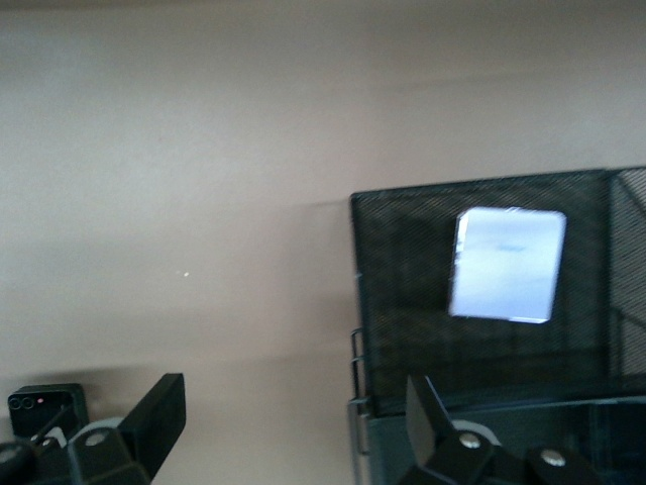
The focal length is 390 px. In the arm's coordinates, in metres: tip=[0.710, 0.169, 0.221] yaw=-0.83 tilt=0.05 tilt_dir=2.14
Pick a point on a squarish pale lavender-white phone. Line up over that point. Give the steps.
Squarish pale lavender-white phone: pixel (506, 265)
Spot straight below the gripper: (323, 280)
Gap right in the image ≈ 0.142 m
Gap up in the image ≈ 0.028 m
Image right, in the arm's axes = (cos(yaw), sin(yaw)) = (cos(-0.83), sin(-0.83)) = (0.675, -0.738)
Image up, in the arm's axes = (-sin(yaw), cos(yaw)) = (0.738, 0.675)
Move = gap right * image right + gap up * image up = 0.142 * (0.675, -0.738) + 0.028 * (0.738, 0.675) = (0.117, -0.086) m
Target = tip + move = (0.710, 0.169) + (0.117, -0.086) = (0.827, 0.083) m
Length of the move = sqrt(0.117^2 + (-0.086)^2) = 0.145 m
Lined up before moving (within 0.02 m)? 0.145 >= 0.02, so no
